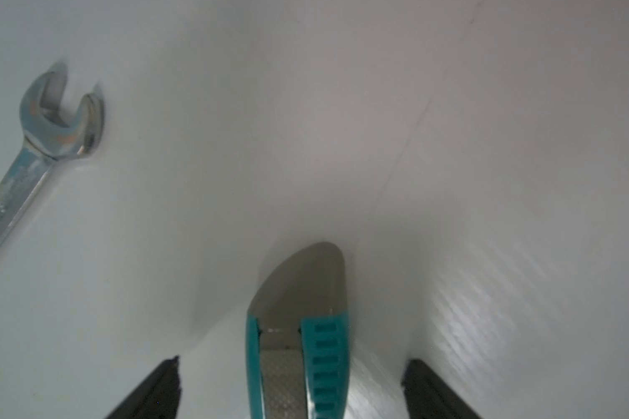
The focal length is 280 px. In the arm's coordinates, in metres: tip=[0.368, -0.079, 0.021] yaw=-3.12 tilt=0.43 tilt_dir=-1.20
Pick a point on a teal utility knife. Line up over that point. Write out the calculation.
Teal utility knife: at (326, 358)
Where the gripper would land: (292, 374)
Error right in the image: about 0.011 m
Error up in the image: about 0.009 m
Image right, in the arm's axes = (cos(yaw), sin(yaw)) = (cos(-3.12), sin(-3.12)) = (-1.000, -0.022)
Image up, in the arm's axes = (-sin(yaw), cos(yaw)) = (0.022, -1.000)
Move = error right * image right + error up * image up = 0.011 * (-1.000, -0.022) + 0.009 * (0.022, -1.000) = (-0.011, -0.009) m
Goal = tip + move = (0.368, -0.079) + (-0.011, -0.009) = (0.357, -0.088) m
Distance to move = sqrt((-0.011)^2 + (-0.009)^2) = 0.014 m
Lined up before moving (within 0.02 m)? 0.014 < 0.02, so yes
